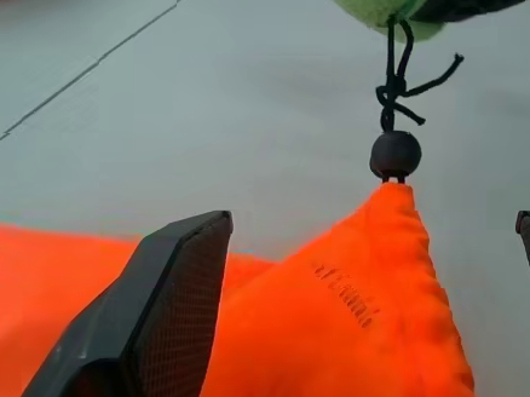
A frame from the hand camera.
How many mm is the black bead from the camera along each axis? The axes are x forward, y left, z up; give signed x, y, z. (156, -22, 13)
